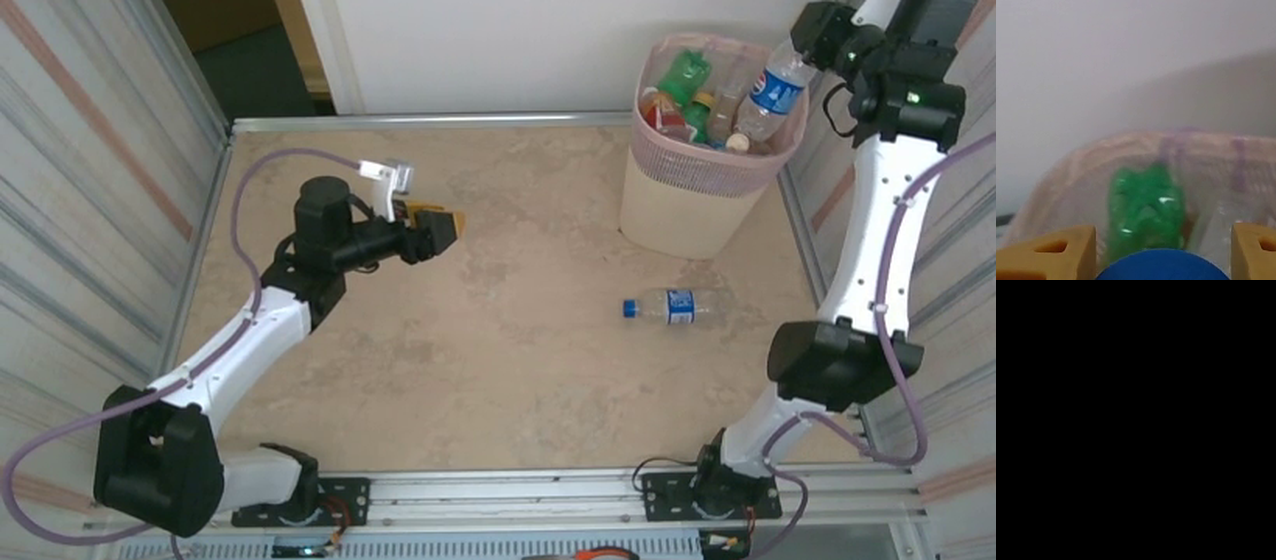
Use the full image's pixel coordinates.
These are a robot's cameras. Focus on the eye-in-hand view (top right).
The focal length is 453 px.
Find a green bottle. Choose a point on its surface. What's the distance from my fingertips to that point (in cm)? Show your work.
Where the fingertips would meet: at (1165, 245), depth ≈ 9.4 cm
Green bottle: at (1144, 205), depth ≈ 31.9 cm
Forward = object depth − fingertip depth = 31.9 − 9.4 = 22.5 cm
Right of the fingertips ≈ -1.3 cm
Down from the fingertips ≈ 5.4 cm
Distance = √(forward² + right² + down²) = √(22.5² + (-1.3)² + 5.4²) = 23.2 cm
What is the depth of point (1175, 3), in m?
0.484
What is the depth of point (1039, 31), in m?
0.512
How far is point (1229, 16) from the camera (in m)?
0.496
